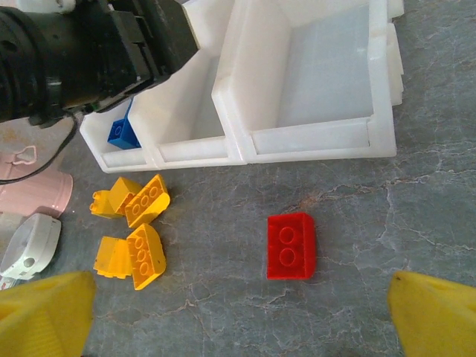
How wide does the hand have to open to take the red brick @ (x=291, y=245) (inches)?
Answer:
1.4
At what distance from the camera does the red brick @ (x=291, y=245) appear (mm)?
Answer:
218
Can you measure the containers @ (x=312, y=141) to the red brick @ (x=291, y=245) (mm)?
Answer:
79
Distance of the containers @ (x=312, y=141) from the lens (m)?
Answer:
0.216
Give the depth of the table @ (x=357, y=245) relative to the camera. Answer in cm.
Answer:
21.0
